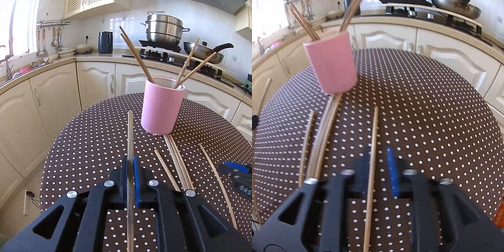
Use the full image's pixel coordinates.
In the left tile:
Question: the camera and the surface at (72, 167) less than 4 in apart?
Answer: no

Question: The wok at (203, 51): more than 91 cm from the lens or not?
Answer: no

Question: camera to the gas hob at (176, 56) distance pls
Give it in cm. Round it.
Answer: Close to 65 cm.

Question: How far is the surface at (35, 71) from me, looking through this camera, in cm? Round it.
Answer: Around 57 cm.

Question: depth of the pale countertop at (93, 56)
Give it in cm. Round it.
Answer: Estimated at 75 cm.

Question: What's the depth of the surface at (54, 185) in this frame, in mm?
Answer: Maybe 150 mm.

